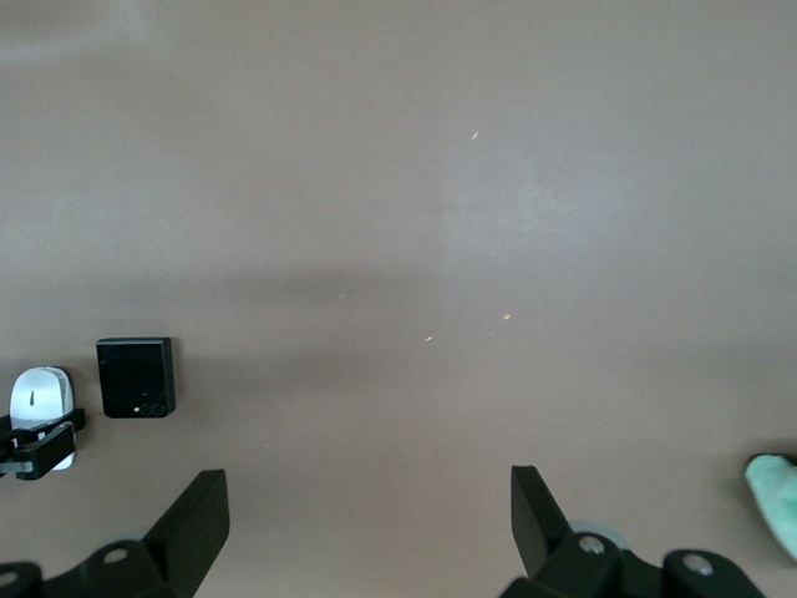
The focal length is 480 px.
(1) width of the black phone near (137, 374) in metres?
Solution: 0.075 meters
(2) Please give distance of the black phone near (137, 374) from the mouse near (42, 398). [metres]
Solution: 0.099 meters
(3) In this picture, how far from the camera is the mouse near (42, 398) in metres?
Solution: 0.490 meters
